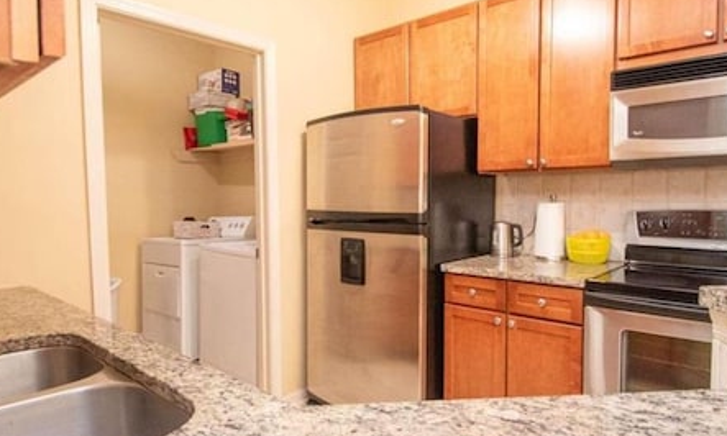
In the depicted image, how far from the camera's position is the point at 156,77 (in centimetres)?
382

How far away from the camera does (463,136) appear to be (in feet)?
8.57

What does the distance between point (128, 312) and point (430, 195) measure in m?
2.41

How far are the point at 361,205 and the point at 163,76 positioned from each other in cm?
221

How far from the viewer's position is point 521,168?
2.45 metres

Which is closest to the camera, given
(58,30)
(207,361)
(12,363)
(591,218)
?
(58,30)

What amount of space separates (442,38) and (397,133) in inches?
28.0

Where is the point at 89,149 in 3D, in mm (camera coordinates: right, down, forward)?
(-1091, -267, 2073)

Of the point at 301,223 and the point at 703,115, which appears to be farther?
the point at 301,223

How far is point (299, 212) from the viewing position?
2876mm

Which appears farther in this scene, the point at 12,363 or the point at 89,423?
the point at 12,363

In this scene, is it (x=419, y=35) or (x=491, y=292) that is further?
(x=419, y=35)

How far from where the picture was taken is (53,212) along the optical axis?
2000 mm

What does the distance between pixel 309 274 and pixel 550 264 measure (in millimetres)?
1288

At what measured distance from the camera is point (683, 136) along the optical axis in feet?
6.48

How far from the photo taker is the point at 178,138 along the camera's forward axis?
3.89 metres

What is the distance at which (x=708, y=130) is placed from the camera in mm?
1921

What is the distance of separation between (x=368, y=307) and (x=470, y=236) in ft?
2.15

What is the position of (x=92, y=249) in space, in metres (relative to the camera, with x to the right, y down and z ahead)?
(-1.10, 0.13, 2.08)

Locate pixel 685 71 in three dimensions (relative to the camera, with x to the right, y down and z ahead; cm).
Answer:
(127, -58, 197)

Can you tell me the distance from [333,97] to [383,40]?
44 centimetres

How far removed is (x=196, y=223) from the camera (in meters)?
3.45

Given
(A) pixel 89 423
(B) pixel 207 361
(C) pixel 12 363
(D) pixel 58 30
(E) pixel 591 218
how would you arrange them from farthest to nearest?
(B) pixel 207 361, (E) pixel 591 218, (C) pixel 12 363, (A) pixel 89 423, (D) pixel 58 30
